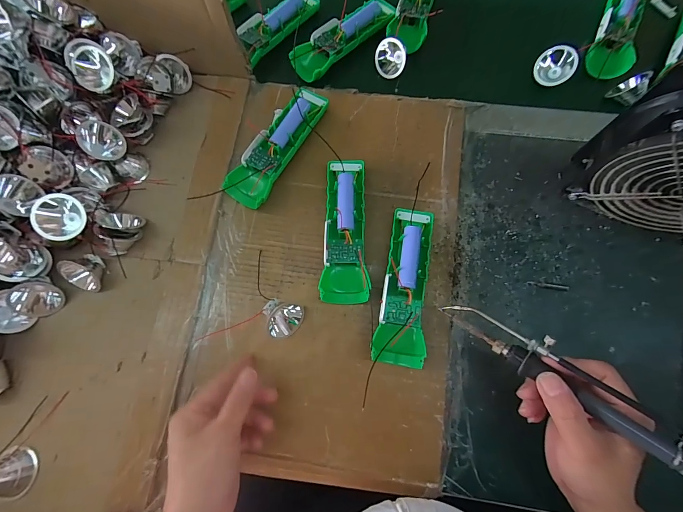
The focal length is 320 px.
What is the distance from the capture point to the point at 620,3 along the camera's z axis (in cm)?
35.4

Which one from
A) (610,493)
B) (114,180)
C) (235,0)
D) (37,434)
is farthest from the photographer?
(235,0)

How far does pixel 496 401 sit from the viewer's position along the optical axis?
31.8cm

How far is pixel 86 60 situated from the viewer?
1.099 ft

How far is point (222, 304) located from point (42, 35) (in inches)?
12.49

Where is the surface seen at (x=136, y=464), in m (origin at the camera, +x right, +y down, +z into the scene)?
(-0.188, 0.190, 0.294)

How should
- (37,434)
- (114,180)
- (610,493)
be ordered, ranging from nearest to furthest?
(610,493)
(37,434)
(114,180)

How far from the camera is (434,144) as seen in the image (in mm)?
373

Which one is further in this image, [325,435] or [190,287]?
[190,287]

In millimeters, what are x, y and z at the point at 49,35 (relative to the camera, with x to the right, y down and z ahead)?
(-291, -220, 320)

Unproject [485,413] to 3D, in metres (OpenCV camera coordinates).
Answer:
(0.143, 0.156, 0.318)

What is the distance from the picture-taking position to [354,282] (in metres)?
0.332

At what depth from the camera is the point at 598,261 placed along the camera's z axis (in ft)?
1.104

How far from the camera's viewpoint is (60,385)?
1.035 ft

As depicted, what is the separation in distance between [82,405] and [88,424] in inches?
0.76

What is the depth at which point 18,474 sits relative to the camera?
11.18 inches

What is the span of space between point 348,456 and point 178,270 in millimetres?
258

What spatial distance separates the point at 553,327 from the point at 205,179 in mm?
411

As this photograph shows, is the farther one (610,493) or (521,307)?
(521,307)

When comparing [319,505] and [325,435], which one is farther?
[319,505]

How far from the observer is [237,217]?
0.370 m

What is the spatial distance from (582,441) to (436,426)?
12.2 centimetres
